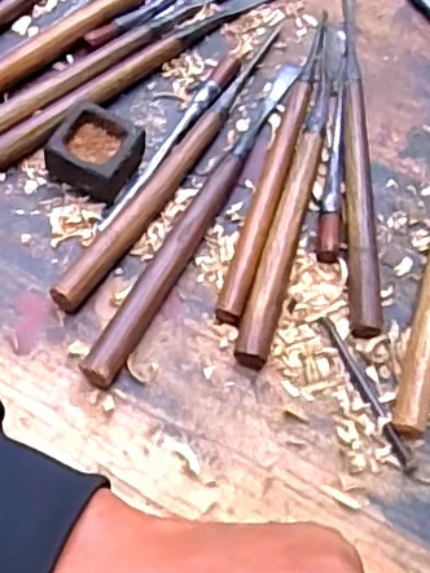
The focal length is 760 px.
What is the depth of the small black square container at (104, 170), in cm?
46.2
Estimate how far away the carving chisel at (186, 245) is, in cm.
44.6
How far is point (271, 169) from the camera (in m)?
0.46
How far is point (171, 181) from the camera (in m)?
0.46
